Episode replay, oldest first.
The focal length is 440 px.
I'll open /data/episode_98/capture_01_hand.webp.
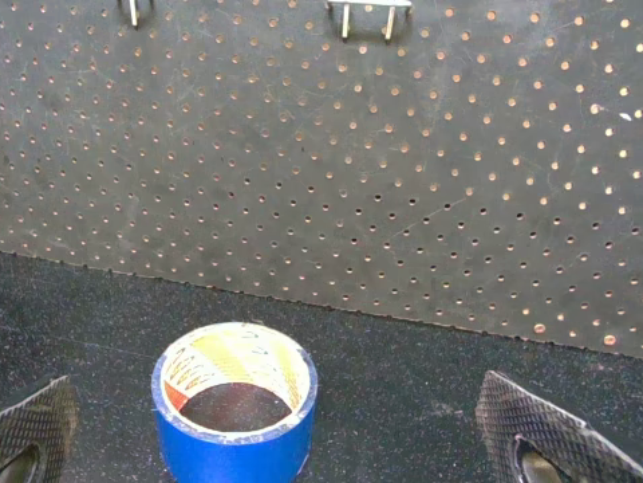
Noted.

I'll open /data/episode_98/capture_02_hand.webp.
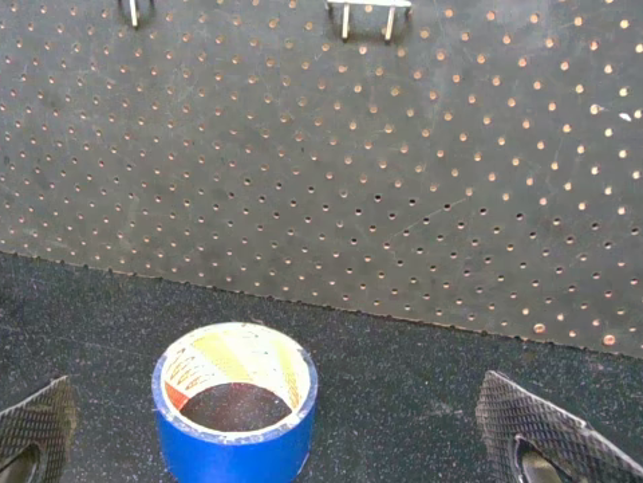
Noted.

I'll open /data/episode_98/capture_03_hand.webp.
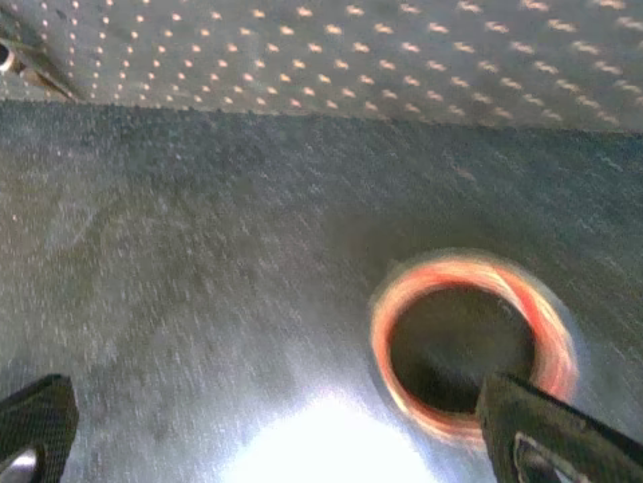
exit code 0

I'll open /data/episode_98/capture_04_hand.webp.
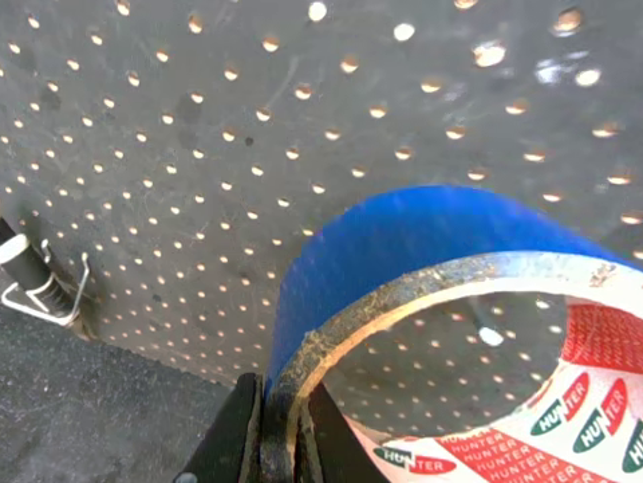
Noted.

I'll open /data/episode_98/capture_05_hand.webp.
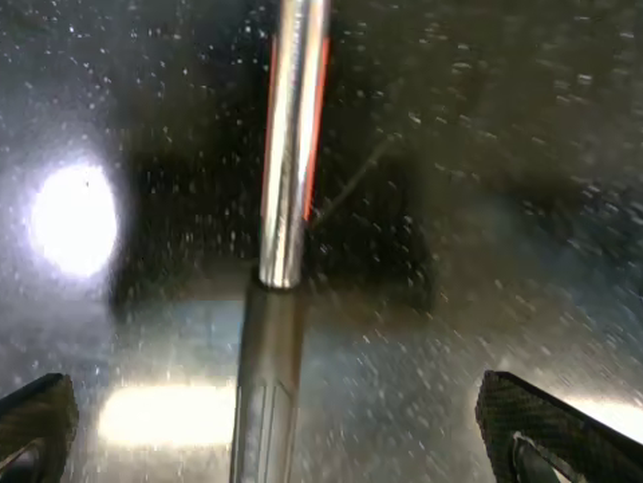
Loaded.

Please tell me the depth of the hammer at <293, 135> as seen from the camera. 0.105 m
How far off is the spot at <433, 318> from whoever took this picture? 0.128 m
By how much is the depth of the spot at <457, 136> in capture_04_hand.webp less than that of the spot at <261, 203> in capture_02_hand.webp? 0.206 m
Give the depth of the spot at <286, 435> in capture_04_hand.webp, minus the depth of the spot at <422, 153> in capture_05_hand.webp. -0.034 m
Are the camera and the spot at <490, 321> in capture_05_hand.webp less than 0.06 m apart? no
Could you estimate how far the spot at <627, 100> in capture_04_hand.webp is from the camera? 0.133 m
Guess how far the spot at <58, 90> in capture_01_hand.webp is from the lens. 0.339 m
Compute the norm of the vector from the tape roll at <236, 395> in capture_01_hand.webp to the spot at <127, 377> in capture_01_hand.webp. 0.078 m
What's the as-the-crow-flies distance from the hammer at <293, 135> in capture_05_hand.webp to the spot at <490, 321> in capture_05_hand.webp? 0.077 m
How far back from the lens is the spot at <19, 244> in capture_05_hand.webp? 0.109 m
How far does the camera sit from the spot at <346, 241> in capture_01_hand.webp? 0.358 m
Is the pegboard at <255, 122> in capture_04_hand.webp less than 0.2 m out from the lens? yes
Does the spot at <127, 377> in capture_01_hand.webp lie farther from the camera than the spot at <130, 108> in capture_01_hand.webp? no
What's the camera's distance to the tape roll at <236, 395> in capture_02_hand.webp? 0.290 m
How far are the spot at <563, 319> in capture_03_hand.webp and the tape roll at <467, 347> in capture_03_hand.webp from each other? 0.050 m
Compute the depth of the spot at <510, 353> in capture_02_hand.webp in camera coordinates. 0.358 m
